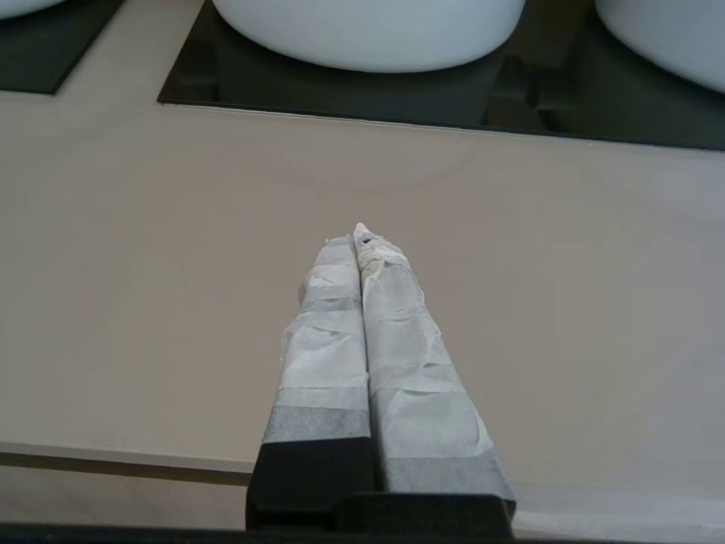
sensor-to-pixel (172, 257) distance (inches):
10.9
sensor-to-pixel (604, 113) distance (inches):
16.0
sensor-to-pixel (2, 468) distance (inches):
7.8
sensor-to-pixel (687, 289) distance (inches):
12.0
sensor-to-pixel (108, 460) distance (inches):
8.1
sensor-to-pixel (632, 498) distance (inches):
8.9
